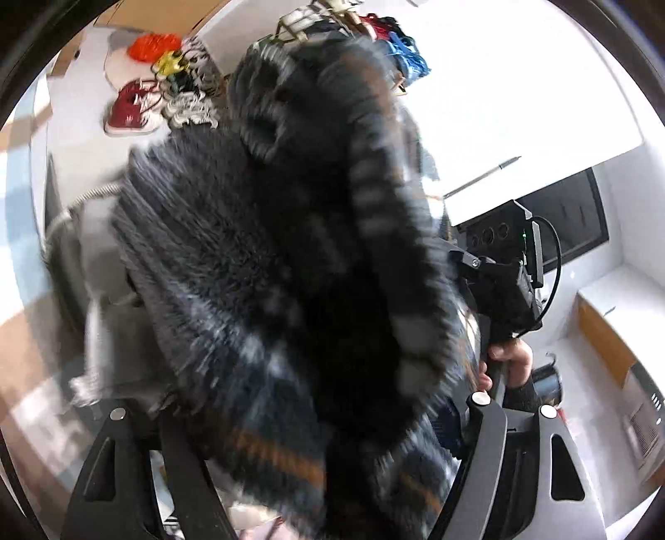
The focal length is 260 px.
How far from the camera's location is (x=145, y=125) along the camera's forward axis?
0.759 m
